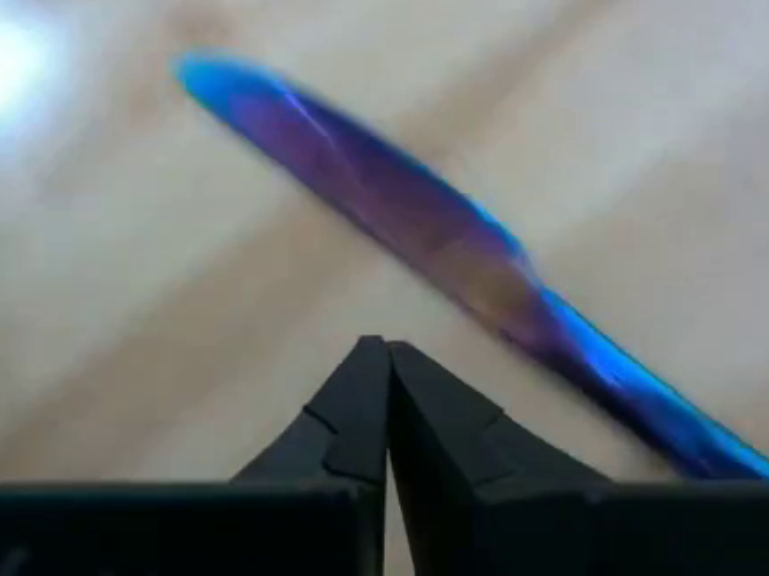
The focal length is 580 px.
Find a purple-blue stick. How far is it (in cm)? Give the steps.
Position in the image: (434, 243)
Endpoints: (457, 304), (511, 235)
Size in the image = √((511 − 457)² + (304 − 235)²) = 88 px
Physical size ≈ 2.1 cm
Depth = focal length × physical size / size in the image = 580 × 2.1 / 88 = 13.8 cm
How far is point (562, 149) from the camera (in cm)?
14.0
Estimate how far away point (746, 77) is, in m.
0.133
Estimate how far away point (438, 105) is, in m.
0.149
